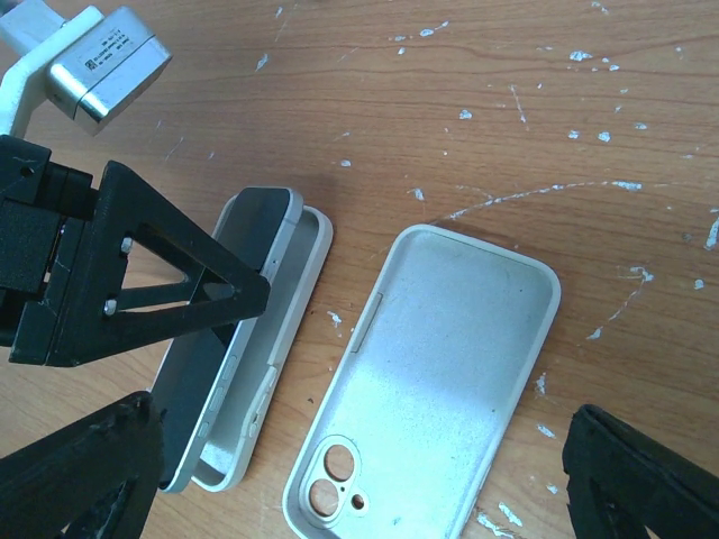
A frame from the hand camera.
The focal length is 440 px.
Operator: Work out how far left or right the case seen at (443, 350) is from the claw. (Unit: cm)
Robot: right 3.4
Operator: Is the gripper's aim off the phone seen at (258, 221) by no more than 3 centimeters?
Robot: Nope
Operator: Camera-to-phone seen at (258, 221) range, in cm? Leave out the unit.
Robot: 21.5
